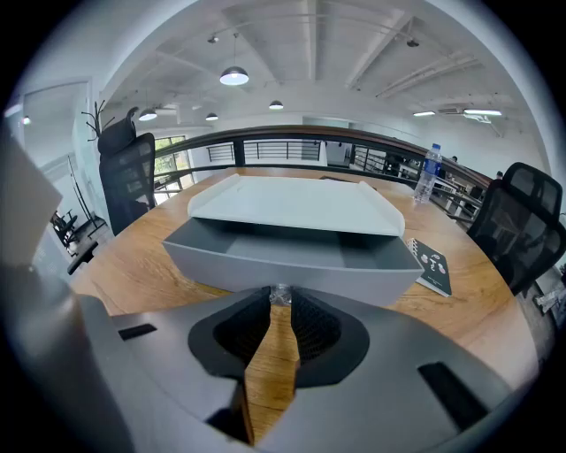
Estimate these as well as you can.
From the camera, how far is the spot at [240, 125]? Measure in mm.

5022 millimeters

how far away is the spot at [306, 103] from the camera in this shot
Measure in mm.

4084 millimeters

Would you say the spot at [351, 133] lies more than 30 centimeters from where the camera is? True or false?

true

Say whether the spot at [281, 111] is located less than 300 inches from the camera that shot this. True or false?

true

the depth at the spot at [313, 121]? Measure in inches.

178.4 inches

